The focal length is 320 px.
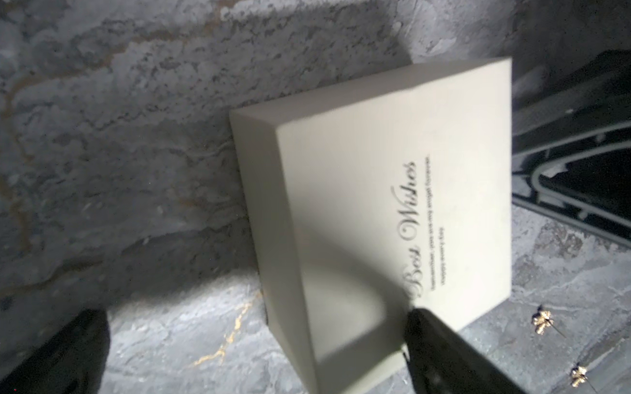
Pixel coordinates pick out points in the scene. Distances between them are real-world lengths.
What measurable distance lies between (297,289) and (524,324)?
0.611ft

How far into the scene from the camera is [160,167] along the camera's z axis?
0.090 meters

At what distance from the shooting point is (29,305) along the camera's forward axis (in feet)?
0.270

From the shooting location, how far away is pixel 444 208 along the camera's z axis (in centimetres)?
10.3

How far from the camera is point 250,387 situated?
131 mm

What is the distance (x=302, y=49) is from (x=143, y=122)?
5.5 cm

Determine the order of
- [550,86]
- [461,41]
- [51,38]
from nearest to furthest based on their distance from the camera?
[51,38] < [461,41] < [550,86]

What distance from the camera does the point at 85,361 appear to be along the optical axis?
0.082 meters

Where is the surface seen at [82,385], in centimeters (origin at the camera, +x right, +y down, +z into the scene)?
(-6.1, 4.6, 8.2)

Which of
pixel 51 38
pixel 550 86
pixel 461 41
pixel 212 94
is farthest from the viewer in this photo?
pixel 550 86

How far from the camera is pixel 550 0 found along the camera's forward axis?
0.162 m

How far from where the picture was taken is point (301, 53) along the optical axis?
4.08 inches

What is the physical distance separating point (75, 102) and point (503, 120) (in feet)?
0.407

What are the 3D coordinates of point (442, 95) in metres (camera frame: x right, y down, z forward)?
(0.034, -0.027, 0.093)

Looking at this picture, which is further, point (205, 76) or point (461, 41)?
point (461, 41)

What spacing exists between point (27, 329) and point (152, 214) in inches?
1.76

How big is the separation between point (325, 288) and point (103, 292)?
6.5 centimetres

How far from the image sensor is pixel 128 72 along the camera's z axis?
78 mm

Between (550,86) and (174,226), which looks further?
(550,86)

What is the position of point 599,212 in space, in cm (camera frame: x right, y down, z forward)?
(10.8, 0.4, 15.0)

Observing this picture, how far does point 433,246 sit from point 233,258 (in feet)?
0.205

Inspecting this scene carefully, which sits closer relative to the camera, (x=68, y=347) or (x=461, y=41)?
(x=68, y=347)

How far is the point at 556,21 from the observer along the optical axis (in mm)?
169
